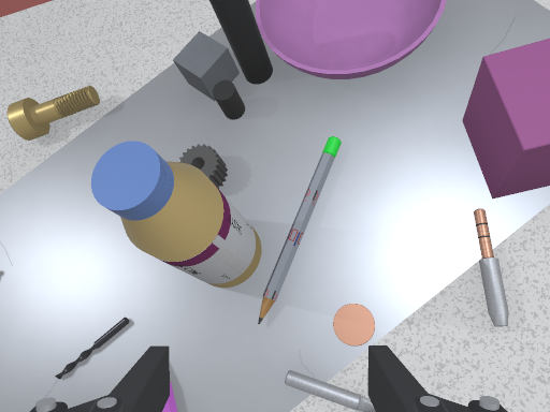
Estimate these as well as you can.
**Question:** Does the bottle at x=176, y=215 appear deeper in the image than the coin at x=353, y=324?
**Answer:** No.

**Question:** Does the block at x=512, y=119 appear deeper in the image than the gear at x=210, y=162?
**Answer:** No.

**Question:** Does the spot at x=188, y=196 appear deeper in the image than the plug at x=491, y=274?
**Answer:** No.

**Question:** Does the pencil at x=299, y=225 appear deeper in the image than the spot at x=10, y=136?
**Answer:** No.

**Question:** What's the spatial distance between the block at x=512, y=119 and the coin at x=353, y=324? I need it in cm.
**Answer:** 13.8 cm.

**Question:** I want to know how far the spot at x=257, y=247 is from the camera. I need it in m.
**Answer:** 0.282 m.

